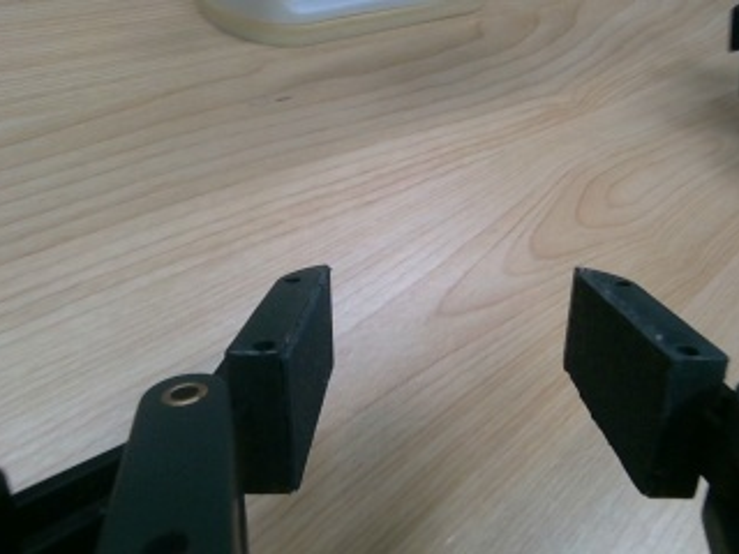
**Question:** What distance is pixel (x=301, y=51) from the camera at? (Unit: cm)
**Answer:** 22.2 centimeters

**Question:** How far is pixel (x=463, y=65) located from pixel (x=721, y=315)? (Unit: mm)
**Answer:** 158 millimeters

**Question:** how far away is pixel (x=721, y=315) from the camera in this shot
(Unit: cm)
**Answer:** 16.7 centimeters

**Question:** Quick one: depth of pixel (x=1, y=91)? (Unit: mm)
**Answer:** 175 millimeters

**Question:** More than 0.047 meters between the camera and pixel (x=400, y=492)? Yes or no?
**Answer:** yes

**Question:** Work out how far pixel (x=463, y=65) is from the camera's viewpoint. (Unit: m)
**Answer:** 0.240 meters

